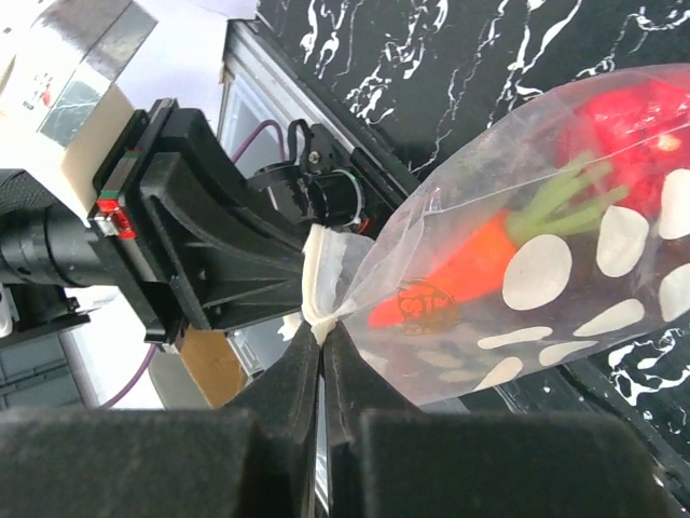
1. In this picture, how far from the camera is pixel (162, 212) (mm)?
Its depth is about 179 mm.
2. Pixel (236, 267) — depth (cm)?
22.1 cm.
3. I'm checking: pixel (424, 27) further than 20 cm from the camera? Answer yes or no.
yes
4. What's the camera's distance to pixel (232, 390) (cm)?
Maybe 136.1 cm.
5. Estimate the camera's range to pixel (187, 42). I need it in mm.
Maybe 633 mm.
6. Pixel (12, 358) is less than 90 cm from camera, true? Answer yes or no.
no
